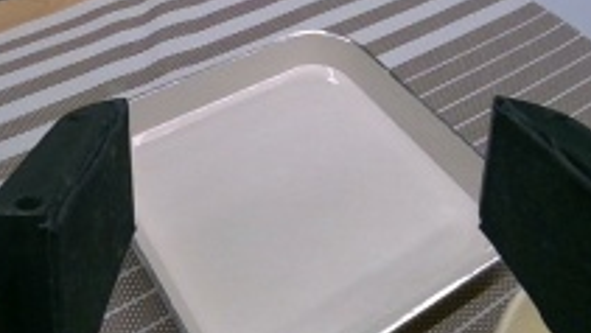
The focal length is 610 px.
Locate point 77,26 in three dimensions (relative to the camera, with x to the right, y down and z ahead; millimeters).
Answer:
(-129, -82, 342)

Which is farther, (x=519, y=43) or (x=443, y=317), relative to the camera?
(x=519, y=43)

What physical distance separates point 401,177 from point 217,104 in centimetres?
9.7

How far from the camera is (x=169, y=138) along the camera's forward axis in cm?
29.1

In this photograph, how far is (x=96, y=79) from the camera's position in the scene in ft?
1.02

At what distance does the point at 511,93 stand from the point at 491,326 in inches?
5.40

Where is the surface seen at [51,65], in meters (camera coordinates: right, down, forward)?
(-0.132, -0.054, 0.316)

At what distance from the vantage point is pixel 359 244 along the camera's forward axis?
0.27 m

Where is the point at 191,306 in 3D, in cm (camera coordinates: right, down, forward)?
(-4.1, 5.4, 24.2)

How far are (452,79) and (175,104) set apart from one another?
15.1cm

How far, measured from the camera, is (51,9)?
14.29 inches

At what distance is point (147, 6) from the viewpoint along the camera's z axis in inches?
13.92

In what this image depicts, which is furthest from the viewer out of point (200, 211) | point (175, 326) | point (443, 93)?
point (443, 93)

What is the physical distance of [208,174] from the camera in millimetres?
280

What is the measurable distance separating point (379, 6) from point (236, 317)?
215 mm

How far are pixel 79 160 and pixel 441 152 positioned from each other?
0.23m

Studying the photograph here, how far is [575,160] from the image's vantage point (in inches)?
3.25

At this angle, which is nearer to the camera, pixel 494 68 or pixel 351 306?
pixel 351 306

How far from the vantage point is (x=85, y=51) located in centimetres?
32.5

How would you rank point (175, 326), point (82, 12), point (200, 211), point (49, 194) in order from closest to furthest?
point (49, 194) < point (175, 326) < point (200, 211) < point (82, 12)

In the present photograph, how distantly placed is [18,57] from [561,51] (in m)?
0.31

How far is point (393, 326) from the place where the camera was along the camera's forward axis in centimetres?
22.7

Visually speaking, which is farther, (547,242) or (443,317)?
(443,317)
